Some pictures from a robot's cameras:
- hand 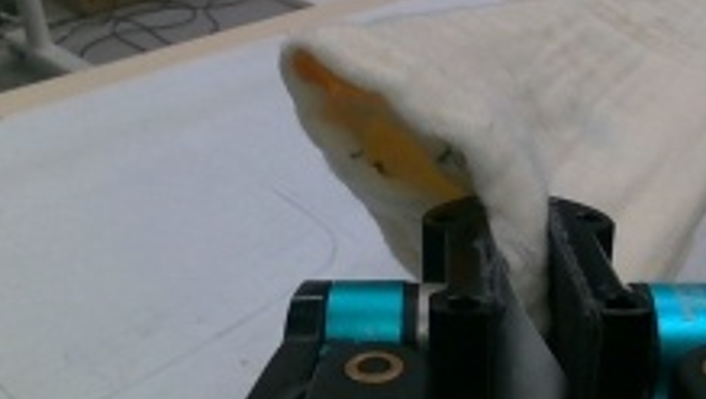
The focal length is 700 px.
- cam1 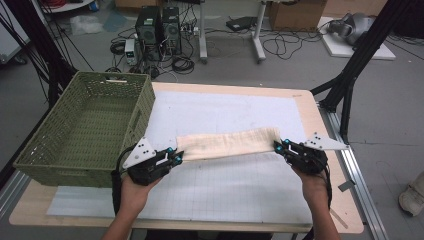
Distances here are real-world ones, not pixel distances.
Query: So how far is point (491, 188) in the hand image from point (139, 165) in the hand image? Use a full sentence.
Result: A straight line from point (491, 188) in the hand image to point (139, 165) in the hand image would be 0.308 meters long.
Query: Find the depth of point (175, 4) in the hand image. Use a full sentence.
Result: The camera's distance to point (175, 4) in the hand image comes out to 2.489 meters.
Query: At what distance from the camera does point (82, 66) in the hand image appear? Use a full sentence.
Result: Relative to the camera, point (82, 66) in the hand image sits at a depth of 1.890 meters.
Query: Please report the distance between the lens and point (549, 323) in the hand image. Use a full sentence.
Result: The picture puts point (549, 323) in the hand image at a depth of 0.098 meters.
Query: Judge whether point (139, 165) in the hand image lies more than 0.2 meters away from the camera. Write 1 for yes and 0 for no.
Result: 1
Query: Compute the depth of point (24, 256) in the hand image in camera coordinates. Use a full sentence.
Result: Point (24, 256) in the hand image appears at a camera distance of 0.323 meters.
